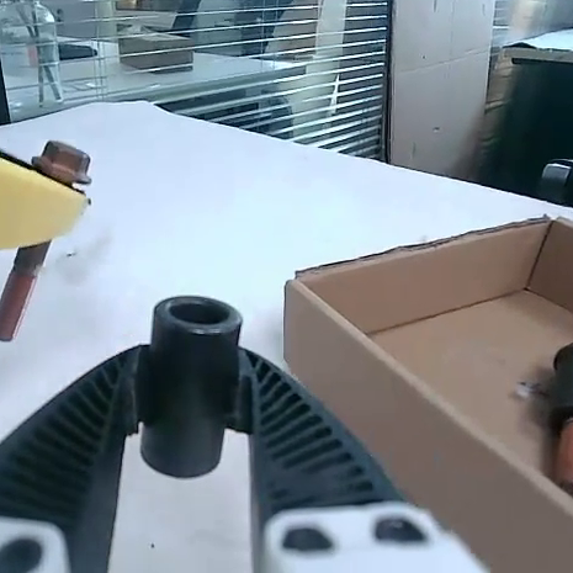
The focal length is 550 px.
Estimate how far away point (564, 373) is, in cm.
21.5
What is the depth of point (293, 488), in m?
0.085
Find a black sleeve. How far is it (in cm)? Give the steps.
Location: (192, 381)
Opposite edges: (173, 475), (203, 297)
Size in pixels = sqrt((203 - 173)**2 + (475 - 297)**2) = 181 px
Physical size ~ 4.0 cm
Distance from the camera = focal length * physical size / size in pixels = 550 * 4.0 / 181 = 12.2 cm
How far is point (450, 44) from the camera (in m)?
1.176
